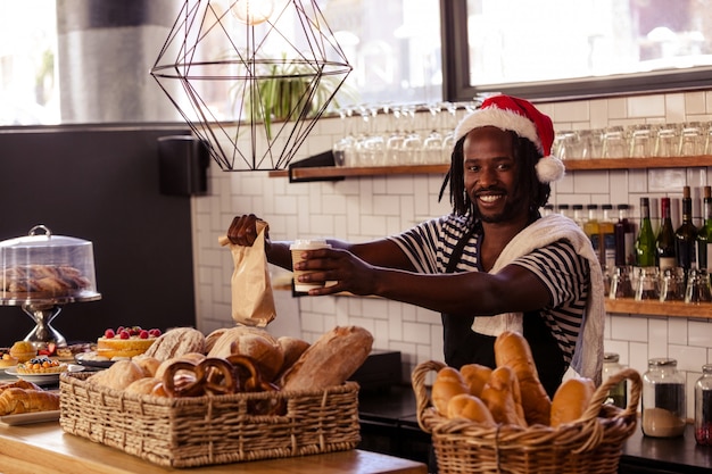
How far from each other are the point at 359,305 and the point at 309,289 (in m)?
3.05

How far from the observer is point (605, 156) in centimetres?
441

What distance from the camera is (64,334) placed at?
595 centimetres

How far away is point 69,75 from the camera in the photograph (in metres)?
6.26

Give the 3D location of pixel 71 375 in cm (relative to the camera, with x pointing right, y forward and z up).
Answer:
(-69, 282, -34)

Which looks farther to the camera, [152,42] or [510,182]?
[152,42]

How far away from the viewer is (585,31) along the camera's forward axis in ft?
16.5

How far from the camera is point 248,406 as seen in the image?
2457 mm

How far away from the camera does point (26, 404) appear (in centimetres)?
305

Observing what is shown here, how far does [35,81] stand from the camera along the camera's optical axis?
20.1 feet

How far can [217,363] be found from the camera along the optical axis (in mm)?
2426

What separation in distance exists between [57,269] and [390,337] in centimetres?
168

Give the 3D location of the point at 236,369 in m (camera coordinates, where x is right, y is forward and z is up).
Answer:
(-0.25, 2.47, -0.28)

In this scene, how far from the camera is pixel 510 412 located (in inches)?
83.4

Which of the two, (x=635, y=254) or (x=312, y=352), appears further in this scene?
(x=635, y=254)

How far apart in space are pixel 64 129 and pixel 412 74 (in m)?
1.82

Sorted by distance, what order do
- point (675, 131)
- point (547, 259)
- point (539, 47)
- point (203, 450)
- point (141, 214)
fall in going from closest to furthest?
point (203, 450) → point (547, 259) → point (675, 131) → point (539, 47) → point (141, 214)

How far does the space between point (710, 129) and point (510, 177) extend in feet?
4.40

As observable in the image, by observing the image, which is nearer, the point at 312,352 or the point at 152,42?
the point at 312,352

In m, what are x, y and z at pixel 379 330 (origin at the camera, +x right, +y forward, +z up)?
(0.11, 5.59, -0.45)

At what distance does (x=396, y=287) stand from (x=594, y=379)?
0.73 m

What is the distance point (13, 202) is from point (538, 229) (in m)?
3.48

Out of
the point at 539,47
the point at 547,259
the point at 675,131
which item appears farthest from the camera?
the point at 539,47
